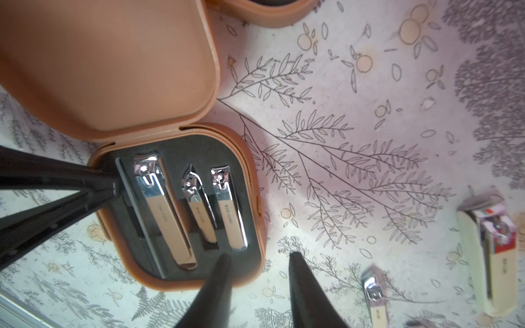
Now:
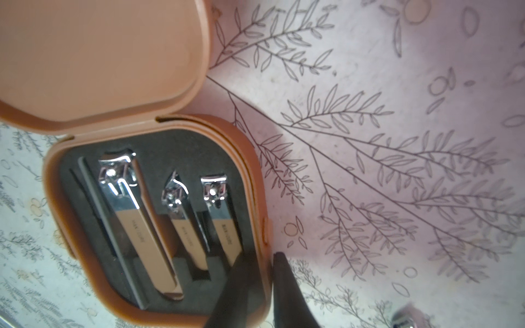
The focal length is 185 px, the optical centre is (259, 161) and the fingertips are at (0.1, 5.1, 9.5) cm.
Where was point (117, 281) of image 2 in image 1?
[142, 258]
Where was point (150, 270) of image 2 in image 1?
[171, 245]
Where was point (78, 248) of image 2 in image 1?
[111, 231]
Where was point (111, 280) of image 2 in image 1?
[136, 257]
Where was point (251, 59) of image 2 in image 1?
[256, 92]
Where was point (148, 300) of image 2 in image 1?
[168, 271]
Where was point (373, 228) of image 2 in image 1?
[344, 208]
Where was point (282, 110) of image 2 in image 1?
[279, 127]
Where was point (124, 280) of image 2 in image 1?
[148, 256]
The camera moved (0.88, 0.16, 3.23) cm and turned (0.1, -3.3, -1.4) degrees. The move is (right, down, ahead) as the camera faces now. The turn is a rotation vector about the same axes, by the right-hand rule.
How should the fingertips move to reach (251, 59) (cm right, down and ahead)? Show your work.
Match in image 1: (256, 92)
Lens distortion: small
With the camera's turn undone = (256, 92) rotated by (-0.1, 3.3, 1.4) degrees = (268, 92)
Shift in y = 92 - 59 = 33 px
Pixels from centre = 92 - 161 = -69 px
Depth = (focal length * move down - pixels from centre * move ahead) / shift = (185 * 0.16 - (-69) * 3.23) / 33 = (29.6 - (-222.87)) / 33 = 252.47 / 33 = 7.7 cm
Right of the camera ~ -0.3 cm
Down from the camera ~ -3.9 cm
From the fingertips = (right, down, depth) - fingertips = (-0.3, -3.9, 7.7) - (0.1, 5.1, 9.5) = (-0.4, -9.0, -1.8) cm
If I closed now, would that point be between the fingertips? no
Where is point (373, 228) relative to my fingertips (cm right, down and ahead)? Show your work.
Match in image 1: (344, 208)
Lens distortion: small
With the camera's turn undone = (344, 208) rotated by (-0.1, 3.3, 1.4) degrees = (356, 212)
Shift in x = 356 - 373 = -17 px
Pixels from centre = 356 - 259 = 97 px
Depth = (focal length * move right - pixels from centre * move ahead) / shift = (185 * 0.88 - 97 * 3.23) / (-17) = (162.8 - 313.31) / (-17) = -150.51 / (-17) = 8.9 cm
Right of the camera ~ 5.5 cm
Down from the camera ~ 3.0 cm
From the fingertips = (right, down, depth) - fingertips = (5.5, 3.0, 8.9) - (0.1, 5.1, 9.5) = (5.4, -2.1, -0.6) cm
If I closed now, would that point be between the fingertips? no
